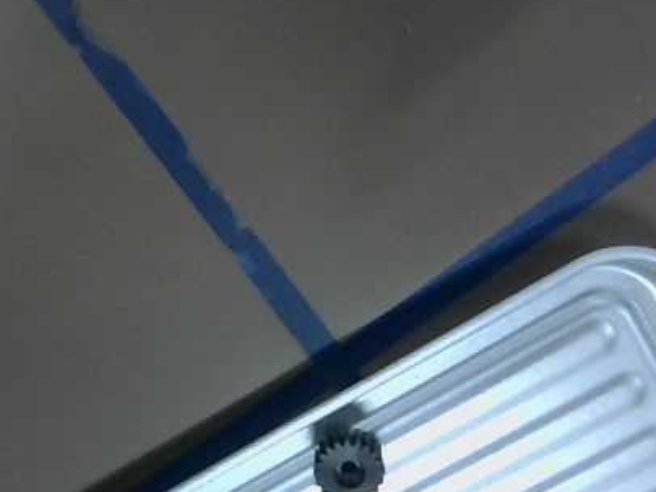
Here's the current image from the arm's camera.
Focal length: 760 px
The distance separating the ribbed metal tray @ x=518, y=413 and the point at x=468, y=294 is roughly 4.3 cm.
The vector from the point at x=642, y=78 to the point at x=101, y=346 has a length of 18.4 cm.
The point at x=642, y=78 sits 23.1 cm from the camera.
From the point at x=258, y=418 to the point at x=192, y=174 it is 8.2 cm.
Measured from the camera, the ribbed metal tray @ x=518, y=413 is 24.9 cm away.
